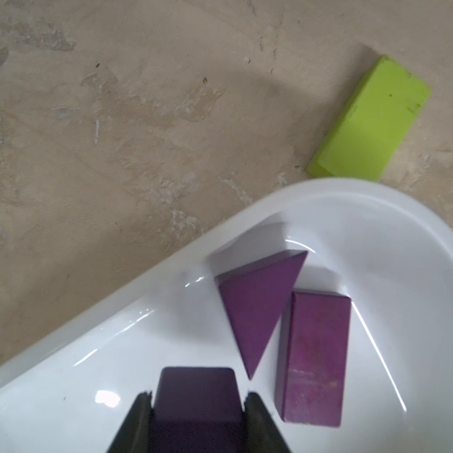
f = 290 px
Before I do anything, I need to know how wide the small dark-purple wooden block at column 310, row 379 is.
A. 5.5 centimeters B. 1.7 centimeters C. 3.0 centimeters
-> C. 3.0 centimeters
